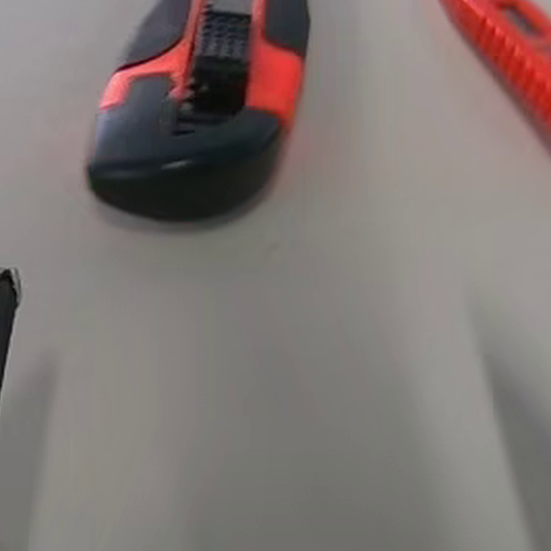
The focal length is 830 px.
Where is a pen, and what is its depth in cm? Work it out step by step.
Position in the image: (523, 48)
Opposite edges: (487, 59), (538, 8)
Size in the image = sqrt((538 - 487)**2 + (59 - 8)**2) = 72 px
Real size ~ 1.7 cm
Depth = focal length * real size / size in the image = 830 * 1.7 / 72 = 19.6 cm
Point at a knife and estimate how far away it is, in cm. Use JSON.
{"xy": [210, 38], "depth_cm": 16.7}
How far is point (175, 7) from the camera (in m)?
0.179
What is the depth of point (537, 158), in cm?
17.0
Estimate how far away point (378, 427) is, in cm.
12.5
